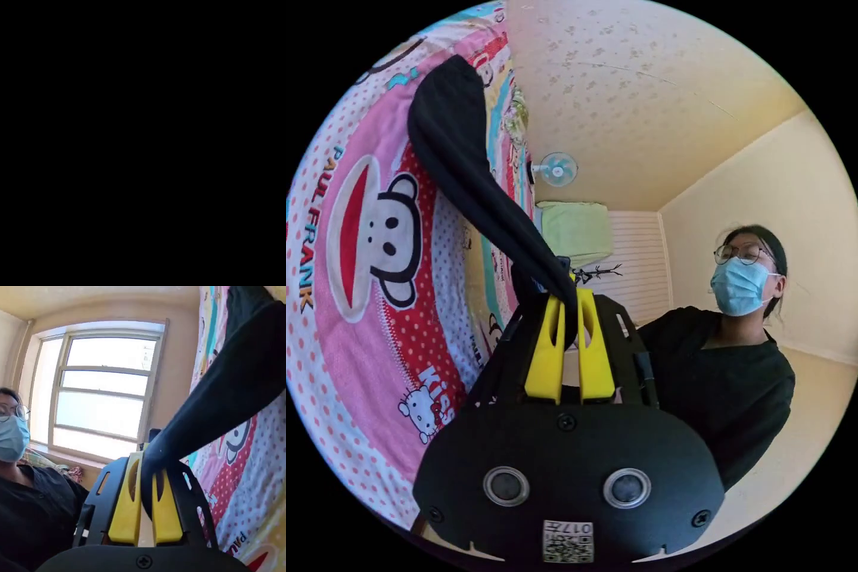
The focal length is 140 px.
Depth-wise, which is further back, point 162,562 or point 108,517?
Answer: point 108,517
Of point 138,550 and point 164,506, which lies nearer to the camera?
Answer: point 138,550
How far away from the viewer does point 107,460 sit? Answer in inches. Round it. Digits only.
Answer: 66
Give me the depth of point 95,537. Answer in inches. Round it. Digits only.
Answer: 2
How far away does point 112,534 sit from the point where this was shot? Answer in inches. Round it. Digits only.
Answer: 2
Checking: how far is point 138,550 from point 108,517? Answer in inches. Round it. Digits only.
Answer: 1
